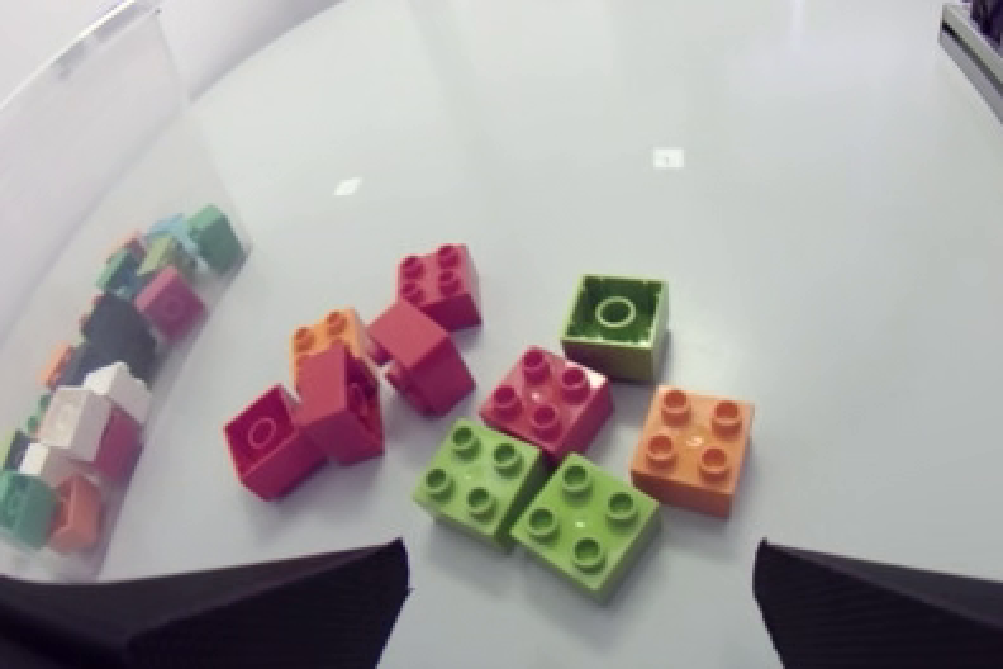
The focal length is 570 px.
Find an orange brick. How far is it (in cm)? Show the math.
Position in the image: (695, 426)
Endpoints: (677, 506), (703, 395)
Apparent span = sqrt((703 - 677)^2 + (506 - 395)^2) = 114 px
True span: about 3.5 cm
Distance = focal length * true span / apparent span = 570 * 3.5 / 114 = 17.5 cm
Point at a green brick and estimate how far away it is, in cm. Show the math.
Position in the image: (588, 525)
Endpoints: (541, 491), (635, 556)
Apparent span = sqrt((635 - 541)^2 + (556 - 491)^2) = 114 px
True span: about 3.3 cm
Distance = focal length * true span / apparent span = 570 * 3.3 / 114 = 16.5 cm
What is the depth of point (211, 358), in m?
0.259
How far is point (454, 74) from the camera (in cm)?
38.9
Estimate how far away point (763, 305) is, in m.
0.215
